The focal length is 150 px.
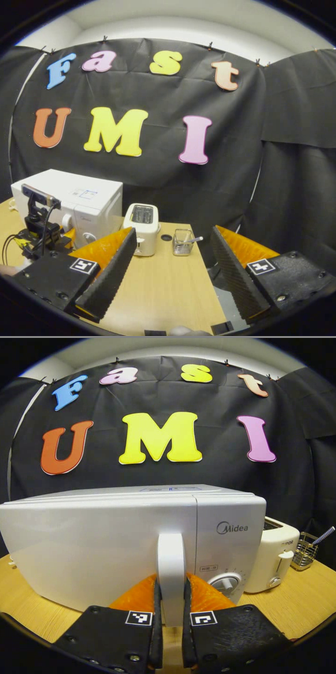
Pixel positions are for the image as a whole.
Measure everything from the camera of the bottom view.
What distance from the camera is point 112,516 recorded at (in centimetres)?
11.8

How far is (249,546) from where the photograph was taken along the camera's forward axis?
0.12 m

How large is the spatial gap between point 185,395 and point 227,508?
744mm

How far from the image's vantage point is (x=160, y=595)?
0.315 feet

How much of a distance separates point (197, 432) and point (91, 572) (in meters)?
0.65

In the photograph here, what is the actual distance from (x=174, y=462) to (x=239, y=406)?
0.53 metres

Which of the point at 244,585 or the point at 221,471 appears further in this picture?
the point at 221,471

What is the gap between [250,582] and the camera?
0.22 metres

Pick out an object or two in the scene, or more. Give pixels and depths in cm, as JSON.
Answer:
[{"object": "microwave oven", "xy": [101, 543], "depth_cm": 12.2}, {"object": "toaster", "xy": [274, 557], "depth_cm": 19.4}]

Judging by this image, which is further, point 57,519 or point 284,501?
point 284,501

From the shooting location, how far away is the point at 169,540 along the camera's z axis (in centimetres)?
11.4

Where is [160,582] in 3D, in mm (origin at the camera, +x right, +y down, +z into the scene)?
(-7, 66, 101)

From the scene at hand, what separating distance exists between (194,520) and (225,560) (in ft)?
0.19

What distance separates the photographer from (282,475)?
53.7 cm

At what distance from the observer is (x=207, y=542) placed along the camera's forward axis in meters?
0.12

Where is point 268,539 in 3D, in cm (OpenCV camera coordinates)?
(16.4, 6.2, 19.9)

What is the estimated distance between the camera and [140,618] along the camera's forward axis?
2.42 inches

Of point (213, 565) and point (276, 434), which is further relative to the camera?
point (276, 434)
